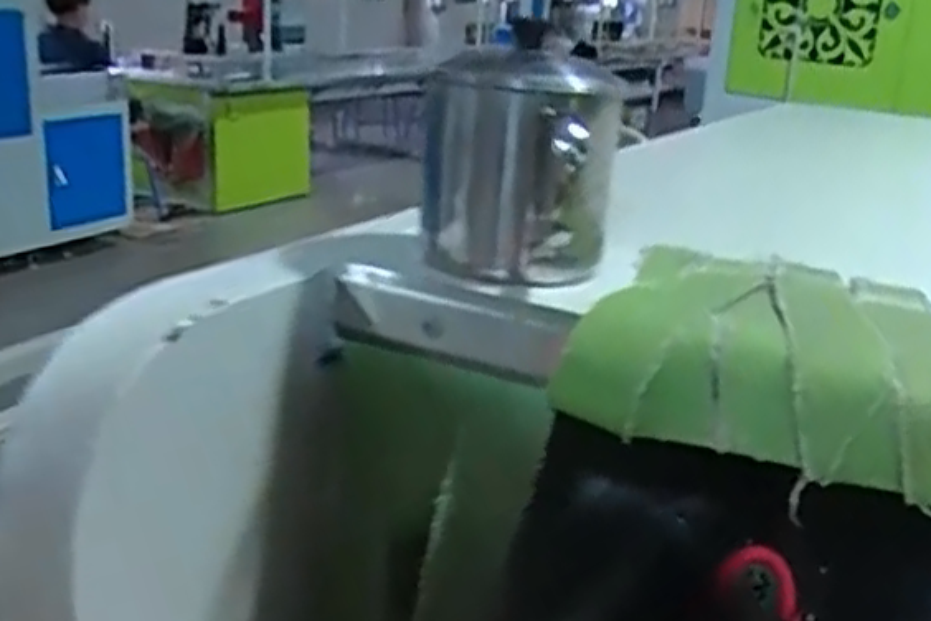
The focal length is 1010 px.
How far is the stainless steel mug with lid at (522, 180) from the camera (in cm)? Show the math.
Edges: (522, 49), (522, 285)
Real size ≈ 10.1 cm
Apparent size = 285 - 49 = 236 px
Depth = focal length * real size / apparent size = 1010 * 10.1 / 236 = 43.2 cm
